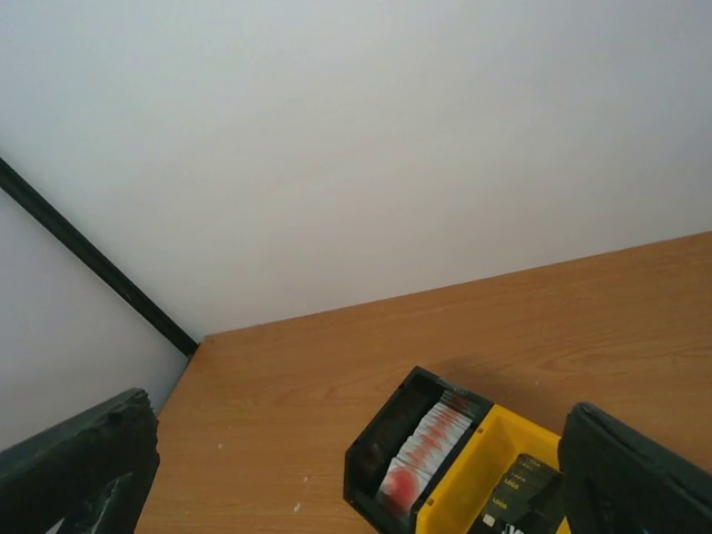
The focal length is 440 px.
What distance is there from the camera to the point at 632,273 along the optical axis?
0.599 metres

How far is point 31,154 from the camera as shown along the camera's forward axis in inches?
30.33

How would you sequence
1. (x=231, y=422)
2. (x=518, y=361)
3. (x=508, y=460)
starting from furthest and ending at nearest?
(x=231, y=422) → (x=518, y=361) → (x=508, y=460)

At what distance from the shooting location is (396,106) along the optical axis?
58.0 cm

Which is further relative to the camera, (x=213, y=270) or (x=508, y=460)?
(x=213, y=270)

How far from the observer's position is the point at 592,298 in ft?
1.969

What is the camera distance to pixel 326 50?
549 millimetres

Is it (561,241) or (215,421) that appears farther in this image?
(215,421)

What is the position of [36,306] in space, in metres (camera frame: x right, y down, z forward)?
(-0.595, 0.077, 0.802)

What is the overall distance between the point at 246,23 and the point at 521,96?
0.357m

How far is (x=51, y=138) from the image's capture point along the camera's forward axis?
2.421 ft

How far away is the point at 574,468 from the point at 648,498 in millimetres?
24

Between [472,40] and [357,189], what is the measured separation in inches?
10.40

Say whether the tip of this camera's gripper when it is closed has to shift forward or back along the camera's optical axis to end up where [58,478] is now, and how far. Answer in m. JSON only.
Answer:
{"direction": "back", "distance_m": 0.028}

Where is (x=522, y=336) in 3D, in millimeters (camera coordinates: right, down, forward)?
(234, 101, 610)

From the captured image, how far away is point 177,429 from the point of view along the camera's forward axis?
0.813 metres

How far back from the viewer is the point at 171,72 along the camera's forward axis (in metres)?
0.613

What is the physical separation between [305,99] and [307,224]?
8.66 inches

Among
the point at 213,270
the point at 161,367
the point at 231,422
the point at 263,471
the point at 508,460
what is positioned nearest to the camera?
the point at 508,460

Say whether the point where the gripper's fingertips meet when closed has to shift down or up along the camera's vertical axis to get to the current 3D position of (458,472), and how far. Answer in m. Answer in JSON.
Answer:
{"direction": "down", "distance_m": 0.172}

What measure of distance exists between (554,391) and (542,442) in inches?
4.96

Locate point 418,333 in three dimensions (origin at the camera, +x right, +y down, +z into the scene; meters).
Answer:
(0.102, 0.111, 0.707)

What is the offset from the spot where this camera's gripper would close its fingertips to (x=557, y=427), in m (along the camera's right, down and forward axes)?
(0.230, 0.154, 0.399)

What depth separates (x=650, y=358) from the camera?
50.2 centimetres

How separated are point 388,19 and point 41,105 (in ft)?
1.896

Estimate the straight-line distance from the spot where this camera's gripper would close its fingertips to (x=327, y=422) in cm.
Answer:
60.2

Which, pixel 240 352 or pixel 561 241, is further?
pixel 240 352
